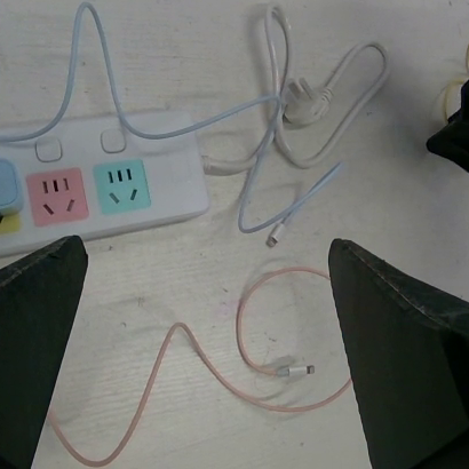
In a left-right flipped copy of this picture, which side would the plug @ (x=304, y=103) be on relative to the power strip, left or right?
left
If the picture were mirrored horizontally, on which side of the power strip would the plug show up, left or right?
left
